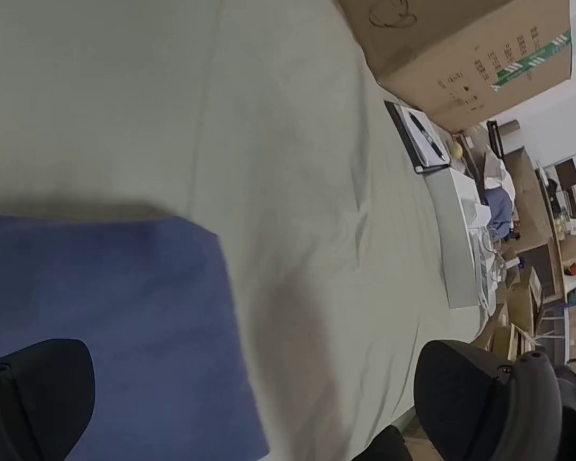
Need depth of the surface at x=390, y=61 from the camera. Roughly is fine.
The camera is 56 centimeters from the surface at x=390, y=61.
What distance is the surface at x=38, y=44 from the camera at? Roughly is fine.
Its depth is about 16 centimeters.
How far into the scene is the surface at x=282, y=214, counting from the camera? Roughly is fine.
The camera is 30 centimeters from the surface at x=282, y=214.
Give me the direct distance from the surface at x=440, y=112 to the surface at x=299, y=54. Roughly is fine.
Estimated: 55 centimeters.
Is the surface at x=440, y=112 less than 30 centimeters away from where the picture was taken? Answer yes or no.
No
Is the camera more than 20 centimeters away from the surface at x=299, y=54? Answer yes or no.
Yes
